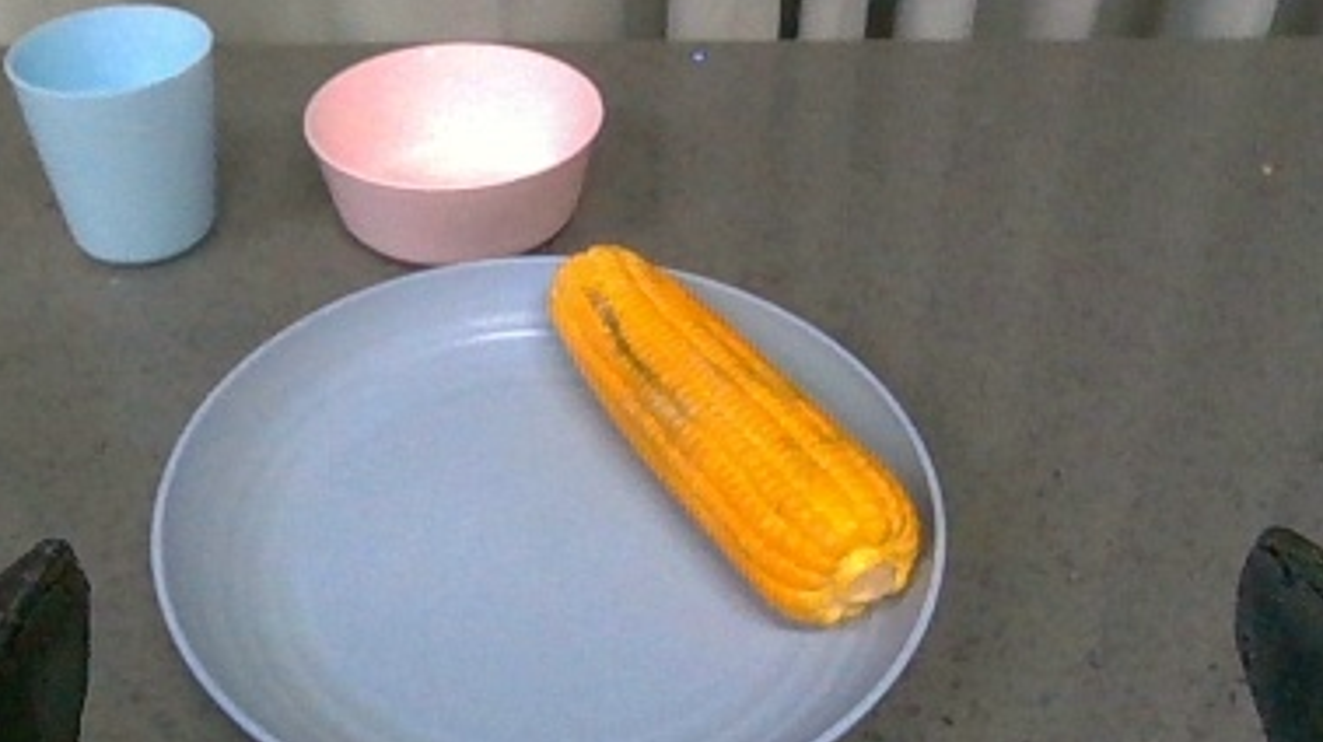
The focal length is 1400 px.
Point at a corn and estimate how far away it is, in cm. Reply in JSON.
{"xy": [810, 516], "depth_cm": 37.2}
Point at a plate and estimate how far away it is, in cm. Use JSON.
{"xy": [428, 579], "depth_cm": 40.7}
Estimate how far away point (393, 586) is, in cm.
40.4
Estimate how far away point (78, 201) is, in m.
0.540
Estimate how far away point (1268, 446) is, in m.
0.462
